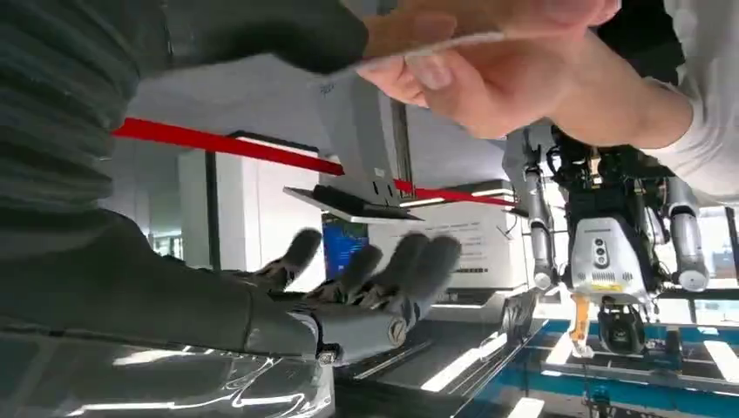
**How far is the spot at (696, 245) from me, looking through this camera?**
From the lens, the spot at (696, 245) is about 1.7 metres away.

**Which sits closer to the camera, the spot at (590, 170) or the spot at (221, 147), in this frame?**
Of the spot at (590, 170) and the spot at (221, 147), the shallower in depth is the spot at (221, 147).

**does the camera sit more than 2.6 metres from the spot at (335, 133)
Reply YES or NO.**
NO

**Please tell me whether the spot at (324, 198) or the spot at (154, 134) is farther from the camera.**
Of the spot at (324, 198) and the spot at (154, 134), the camera is farther from the spot at (324, 198).

